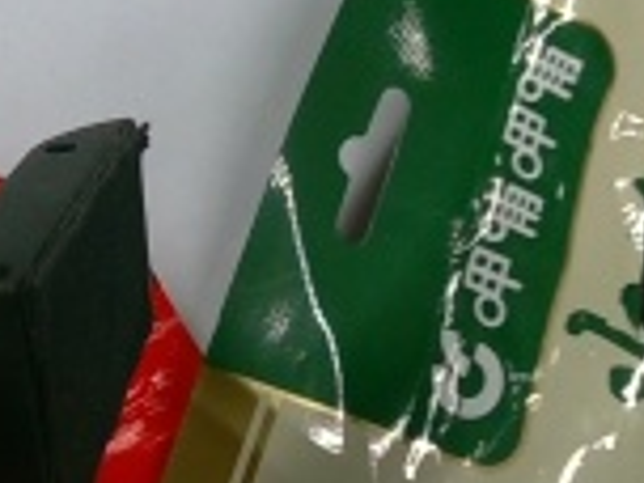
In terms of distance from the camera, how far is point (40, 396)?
0.077 m

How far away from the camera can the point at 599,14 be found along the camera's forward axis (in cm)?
15.6

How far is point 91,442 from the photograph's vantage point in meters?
0.089

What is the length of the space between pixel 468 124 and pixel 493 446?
0.049 meters

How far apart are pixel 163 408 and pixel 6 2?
7.9 cm

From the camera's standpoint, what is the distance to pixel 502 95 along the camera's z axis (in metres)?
0.146

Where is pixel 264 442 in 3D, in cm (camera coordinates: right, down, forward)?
(-0.8, 2.7, 12.6)

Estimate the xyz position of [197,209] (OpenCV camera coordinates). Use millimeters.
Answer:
(-20, -5, 150)

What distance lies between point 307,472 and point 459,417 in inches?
0.95

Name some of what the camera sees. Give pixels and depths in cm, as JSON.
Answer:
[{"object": "green header", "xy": [463, 247], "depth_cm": 13.9}]

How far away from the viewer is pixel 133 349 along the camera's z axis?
0.104 meters

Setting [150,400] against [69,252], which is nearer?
[69,252]

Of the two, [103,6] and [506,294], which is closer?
[506,294]

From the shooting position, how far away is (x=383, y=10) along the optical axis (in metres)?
0.137

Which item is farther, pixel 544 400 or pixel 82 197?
pixel 544 400

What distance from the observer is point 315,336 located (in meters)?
0.129

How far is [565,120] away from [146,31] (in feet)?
0.243

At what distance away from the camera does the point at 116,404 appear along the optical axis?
97 millimetres
